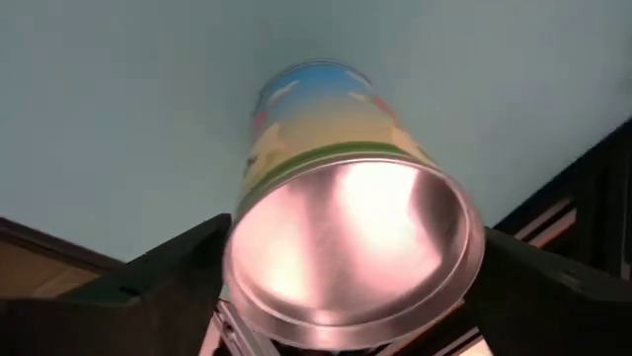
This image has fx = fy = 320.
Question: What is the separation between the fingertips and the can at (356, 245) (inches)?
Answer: ~0.9 inches

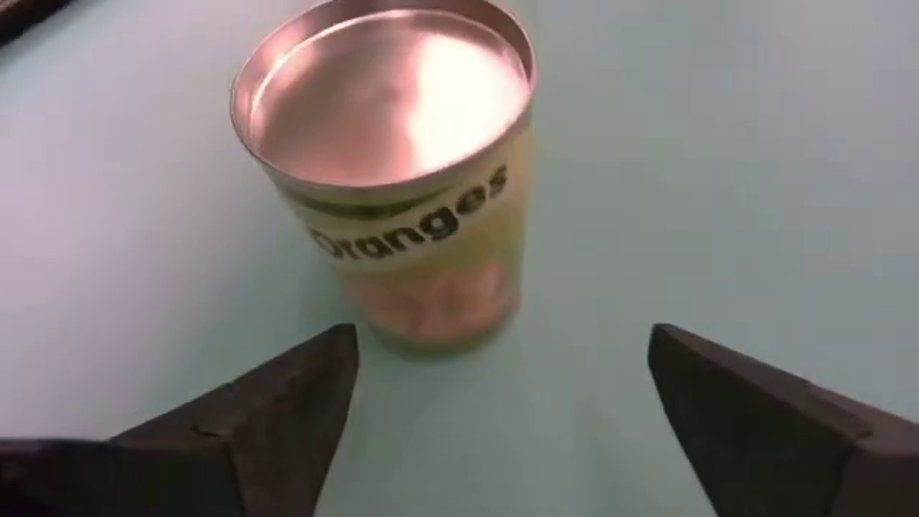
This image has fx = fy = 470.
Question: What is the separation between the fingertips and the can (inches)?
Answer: ~2.5 inches

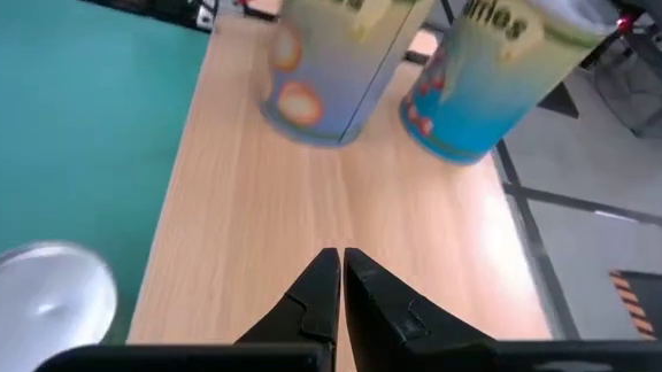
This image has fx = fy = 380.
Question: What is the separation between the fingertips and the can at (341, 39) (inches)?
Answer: ~4.4 inches

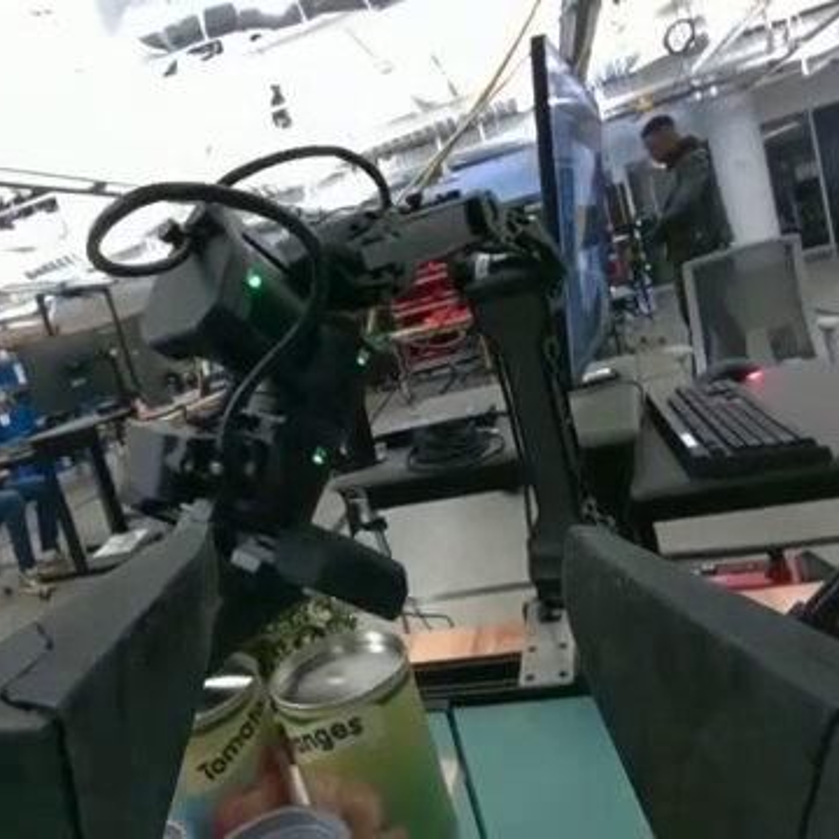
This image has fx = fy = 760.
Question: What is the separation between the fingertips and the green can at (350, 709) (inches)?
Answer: ~9.3 inches

